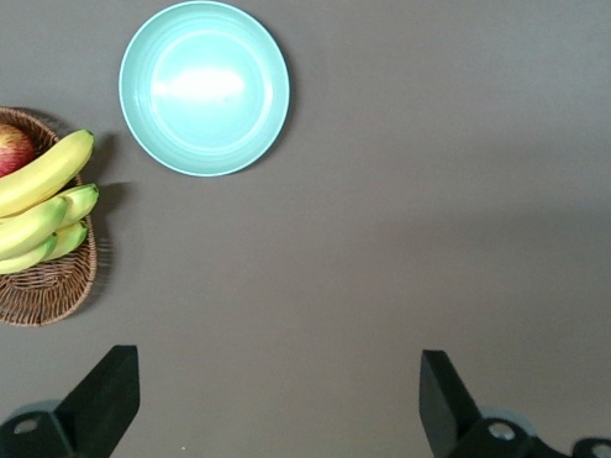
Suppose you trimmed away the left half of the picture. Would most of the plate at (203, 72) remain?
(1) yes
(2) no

(2)

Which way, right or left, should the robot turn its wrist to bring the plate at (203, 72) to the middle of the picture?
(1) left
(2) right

(1)

